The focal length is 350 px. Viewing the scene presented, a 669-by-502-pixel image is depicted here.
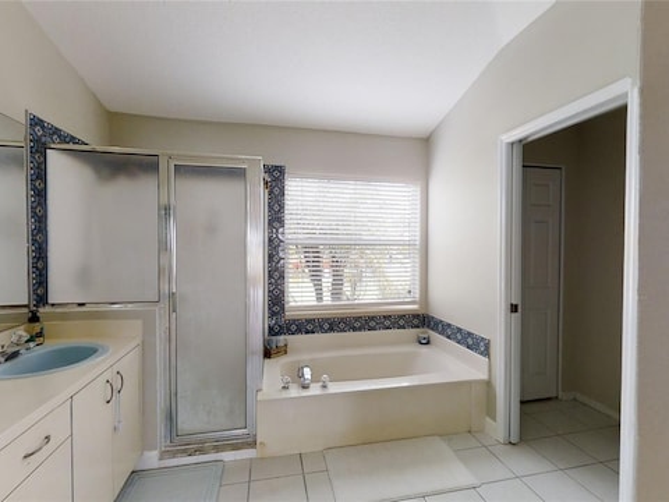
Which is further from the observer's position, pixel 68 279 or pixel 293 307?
pixel 293 307

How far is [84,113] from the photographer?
2405 millimetres

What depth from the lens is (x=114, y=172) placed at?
2121mm

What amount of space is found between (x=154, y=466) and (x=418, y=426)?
1719 mm

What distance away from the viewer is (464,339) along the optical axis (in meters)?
2.72

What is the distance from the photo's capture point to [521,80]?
7.05 ft

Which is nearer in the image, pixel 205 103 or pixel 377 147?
pixel 205 103

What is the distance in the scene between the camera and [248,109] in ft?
9.07

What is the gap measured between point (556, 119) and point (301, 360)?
2467 millimetres

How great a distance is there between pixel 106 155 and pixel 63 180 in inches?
10.8

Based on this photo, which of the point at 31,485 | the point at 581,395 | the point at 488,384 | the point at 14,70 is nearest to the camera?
the point at 31,485

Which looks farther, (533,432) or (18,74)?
(533,432)

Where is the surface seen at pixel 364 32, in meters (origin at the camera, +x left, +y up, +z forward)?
(-0.18, 1.29, 2.07)

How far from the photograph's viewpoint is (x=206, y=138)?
115 inches

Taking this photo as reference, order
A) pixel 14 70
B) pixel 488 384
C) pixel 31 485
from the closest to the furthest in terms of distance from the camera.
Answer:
pixel 31 485, pixel 14 70, pixel 488 384

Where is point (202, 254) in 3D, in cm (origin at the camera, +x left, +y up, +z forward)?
(82, -2, 224)

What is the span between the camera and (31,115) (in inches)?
76.9

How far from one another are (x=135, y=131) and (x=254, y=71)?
45.8 inches

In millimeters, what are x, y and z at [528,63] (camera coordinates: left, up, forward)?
(-1188, 1140, 2087)

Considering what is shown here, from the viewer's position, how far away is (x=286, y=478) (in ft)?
6.68

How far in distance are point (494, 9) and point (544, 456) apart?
2.74 m

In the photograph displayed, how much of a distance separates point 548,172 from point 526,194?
0.96 feet

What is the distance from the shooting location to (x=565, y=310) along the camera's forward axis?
301 cm
